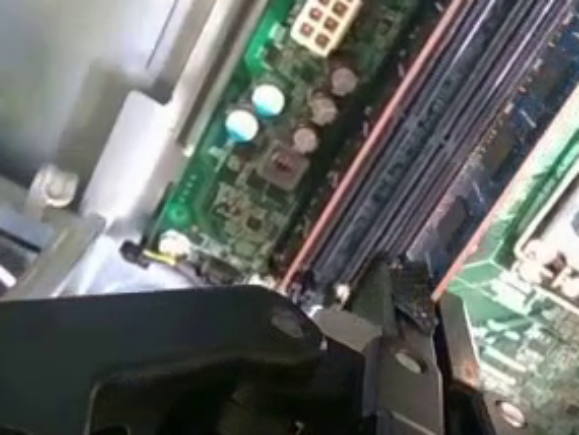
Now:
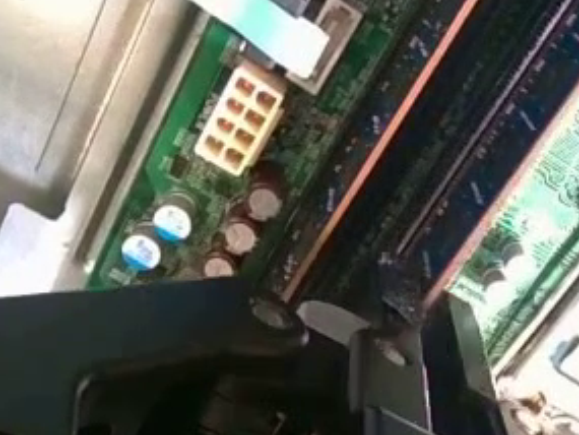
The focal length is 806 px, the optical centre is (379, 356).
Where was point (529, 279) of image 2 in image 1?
[553, 155]
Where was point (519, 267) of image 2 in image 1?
[545, 145]
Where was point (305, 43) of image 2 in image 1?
out of view
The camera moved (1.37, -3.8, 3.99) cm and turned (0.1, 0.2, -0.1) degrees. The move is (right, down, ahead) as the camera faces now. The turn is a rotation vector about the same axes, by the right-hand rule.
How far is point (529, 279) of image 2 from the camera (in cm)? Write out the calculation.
Match in image 1: (553, 155)
Lens distortion: small
Corrected for the turn = (553, 155) rotated by (-0.1, -0.2, 0.1) degrees = (550, 157)
Parallax in y = 157 - 279 = -122 px
Pixels from centre = 157 - 356 = -199 px
Depth = (focal length · move down - pixels from centre · move ahead) / parallax = (806 · (-3.8) - (-199) · 3.99) / (-122) = (-3062.8 - (-794.01)) / (-122) = -2268.79 / (-122) = 18.6 cm
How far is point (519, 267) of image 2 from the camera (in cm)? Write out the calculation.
Match in image 1: (545, 145)
Lens distortion: small
Corrected for the turn = (545, 145) rotated by (-0.1, -0.2, 0.1) degrees = (542, 147)
Parallax in y = 147 - 267 = -120 px
Pixels from centre = 147 - 356 = -209 px
Depth = (focal length · move down - pixels from centre · move ahead) / parallax = (806 · (-3.8) - (-209) · 3.99) / (-120) = (-3062.8 - (-833.91)) / (-120) = -2228.89 / (-120) = 18.6 cm
